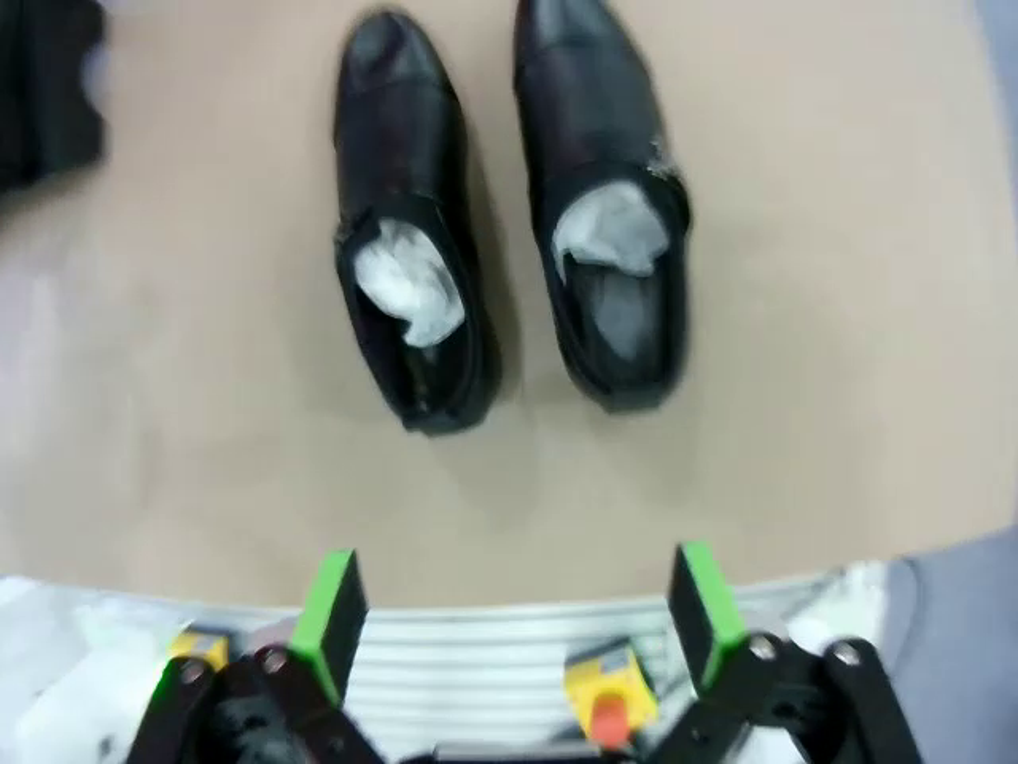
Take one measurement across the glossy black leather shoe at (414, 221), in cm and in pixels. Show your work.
Real size: about 7.0 cm
Edge pixels: (339, 232), (469, 214)
Apparent size = sqrt((469 - 339)^2 + (232 - 214)^2) = 131 px
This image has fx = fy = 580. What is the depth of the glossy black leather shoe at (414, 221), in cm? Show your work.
Distance from the camera = focal length * real size / apparent size = 580 * 7.0 / 131 = 31.0 cm
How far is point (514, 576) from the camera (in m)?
0.402
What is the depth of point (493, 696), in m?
0.583
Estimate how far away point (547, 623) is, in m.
0.556
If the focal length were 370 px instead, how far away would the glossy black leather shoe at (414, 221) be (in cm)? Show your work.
Distance from the camera = focal length * real size / apparent size = 370 * 7.0 / 131 = 19.8 cm
